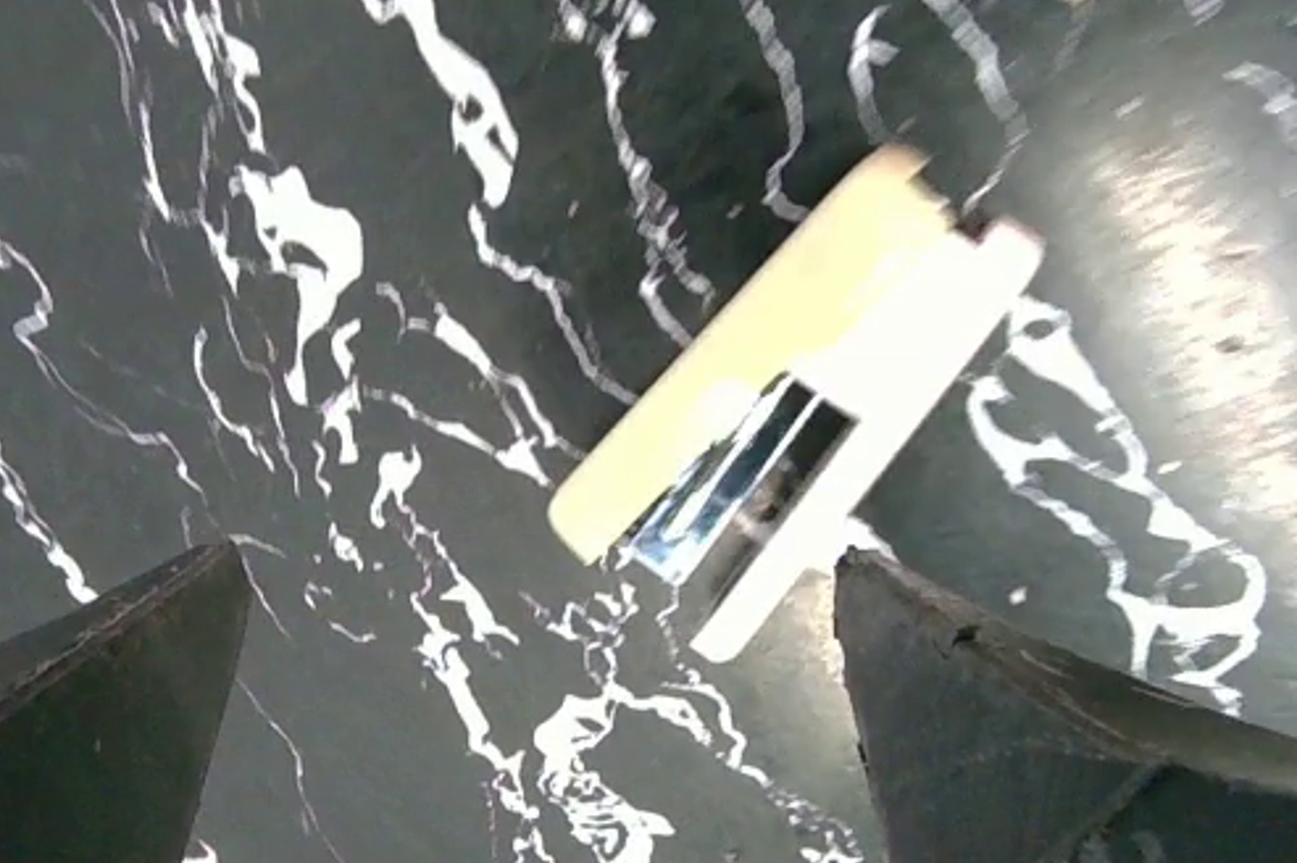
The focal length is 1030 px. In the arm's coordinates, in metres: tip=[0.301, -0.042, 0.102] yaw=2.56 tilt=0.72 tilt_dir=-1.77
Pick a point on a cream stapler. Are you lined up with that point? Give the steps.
Cream stapler: pixel (793, 390)
Going straight down, the gripper lands at: (633, 472)
Offset right in the image ≈ 0.030 m
Offset up in the image ≈ 0.017 m
Image right, in the arm's axes = (cos(yaw), sin(yaw)) = (cos(2.56), sin(2.56)) = (-0.836, 0.549)
Image up, in the arm's axes = (-sin(yaw), cos(yaw)) = (-0.549, -0.836)
Move = offset right · image right + offset up · image up = 0.030 · (-0.836, 0.549) + 0.017 · (-0.549, -0.836) = (-0.034, 0.002) m
New position = tip + move = (0.301, -0.042) + (-0.034, 0.002) = (0.267, -0.040) m
Length of the move = √((-0.034)² + 0.002²) = 0.034 m
Lined up (within 0.02 m)? 0.034 ≥ 0.02, so no
